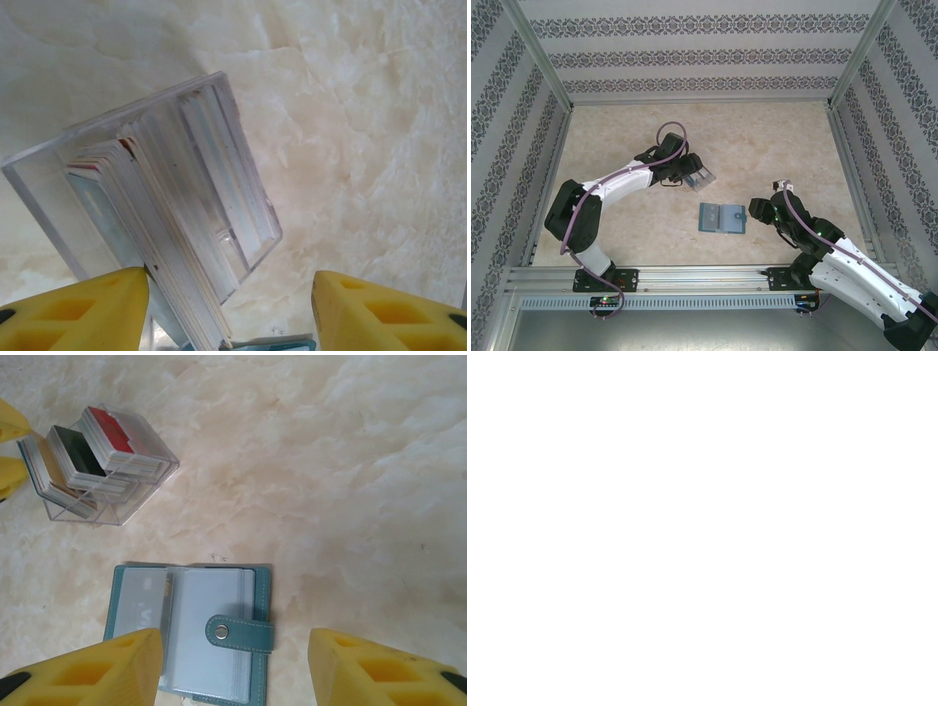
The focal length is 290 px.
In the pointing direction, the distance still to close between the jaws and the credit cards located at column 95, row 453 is 8 in.
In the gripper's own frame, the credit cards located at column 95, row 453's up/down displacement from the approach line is 1 in up.
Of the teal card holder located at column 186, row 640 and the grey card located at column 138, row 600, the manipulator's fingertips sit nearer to the teal card holder.
